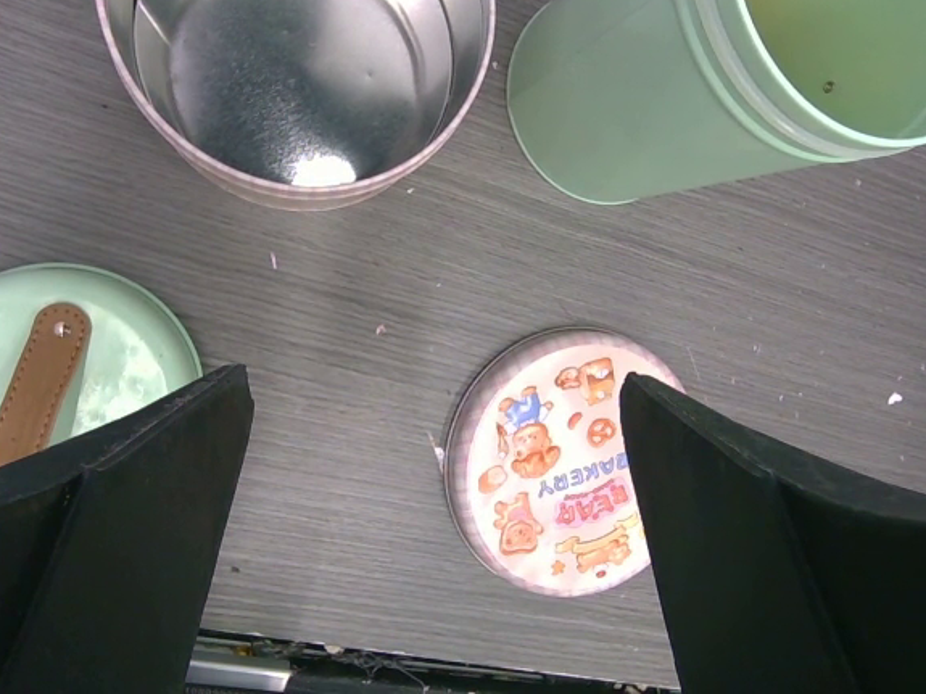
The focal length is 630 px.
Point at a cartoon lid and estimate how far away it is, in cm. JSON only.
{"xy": [564, 461], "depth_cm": 30.5}
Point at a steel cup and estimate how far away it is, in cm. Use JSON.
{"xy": [295, 50], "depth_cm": 27.3}
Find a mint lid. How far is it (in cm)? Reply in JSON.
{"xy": [137, 356], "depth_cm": 24.7}
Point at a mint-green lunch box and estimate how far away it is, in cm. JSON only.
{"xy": [620, 99], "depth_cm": 21.3}
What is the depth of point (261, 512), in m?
0.285
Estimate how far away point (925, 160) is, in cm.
36.7
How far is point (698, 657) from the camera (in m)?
0.105
